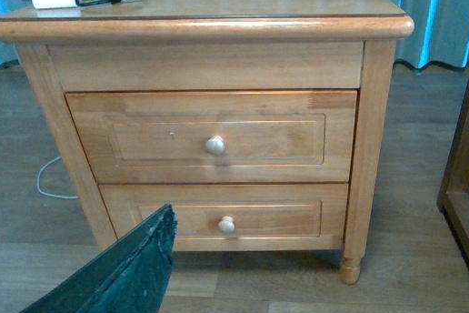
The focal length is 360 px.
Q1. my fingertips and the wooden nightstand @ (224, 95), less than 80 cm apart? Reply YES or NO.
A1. YES

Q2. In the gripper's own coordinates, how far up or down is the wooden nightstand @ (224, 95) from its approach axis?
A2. 11.9 cm down

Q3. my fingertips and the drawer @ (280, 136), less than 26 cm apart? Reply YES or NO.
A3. NO

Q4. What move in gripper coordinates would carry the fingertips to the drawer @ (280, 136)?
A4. 1.9 cm left; 17.9 cm down; 34.3 cm forward

